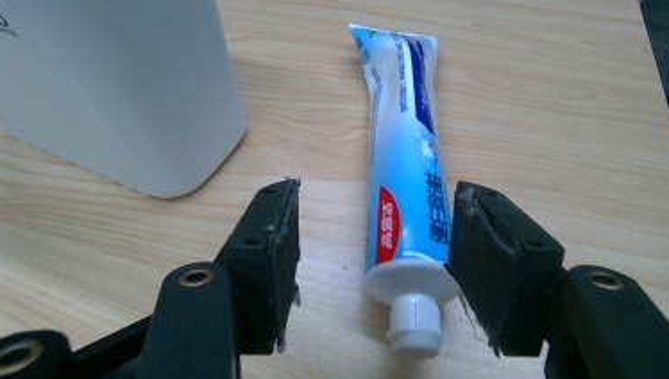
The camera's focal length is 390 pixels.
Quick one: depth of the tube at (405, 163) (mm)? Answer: 156 millimetres
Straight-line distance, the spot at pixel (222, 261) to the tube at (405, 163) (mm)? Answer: 98 millimetres
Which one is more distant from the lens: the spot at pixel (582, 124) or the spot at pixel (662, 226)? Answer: the spot at pixel (582, 124)
